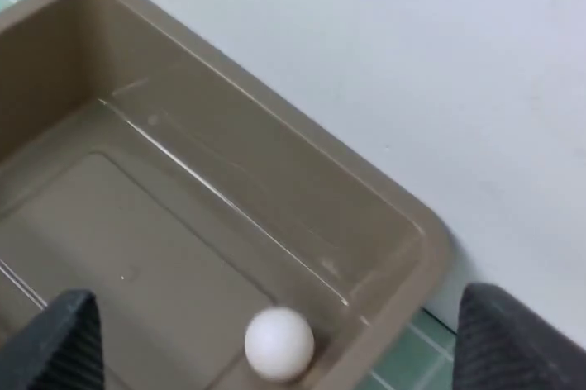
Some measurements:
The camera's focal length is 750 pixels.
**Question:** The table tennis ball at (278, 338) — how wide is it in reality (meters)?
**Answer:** 0.040 meters

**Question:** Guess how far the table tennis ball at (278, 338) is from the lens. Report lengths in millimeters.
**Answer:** 413 millimeters

